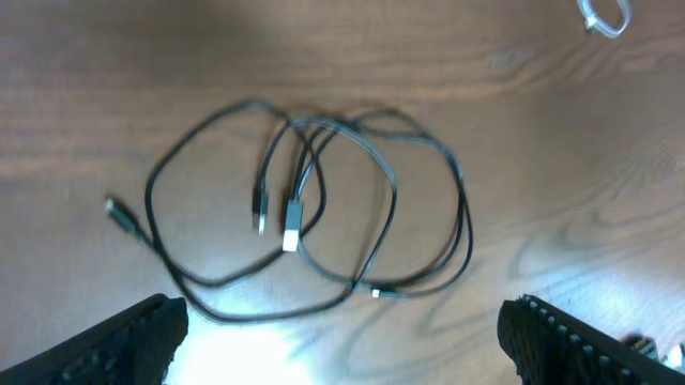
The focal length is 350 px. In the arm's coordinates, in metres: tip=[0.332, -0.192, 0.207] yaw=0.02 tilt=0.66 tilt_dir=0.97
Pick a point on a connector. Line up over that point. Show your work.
Connector: pixel (293, 210)
Spot straight below the gripper: (236, 247)
Offset right in the image ~ 0.043 m
Offset up in the image ~ 0.032 m
Image right, in the arm's axes = (cos(yaw), sin(yaw)) = (cos(0.02), sin(0.02)) = (1.000, 0.020)
Image up, in the arm's axes = (-sin(yaw), cos(yaw)) = (-0.020, 1.000)
Move = offset right * image right + offset up * image up = 0.043 * (1.000, 0.020) + 0.032 * (-0.020, 1.000) = (0.042, 0.033) m
Target = tip + move = (0.332, -0.192) + (0.042, 0.033) = (0.374, -0.159) m
Distance to move = sqrt(0.042**2 + 0.033**2) = 0.053 m
Lined up before the move (within 0.02 m)? 0.053 >= 0.02, so no
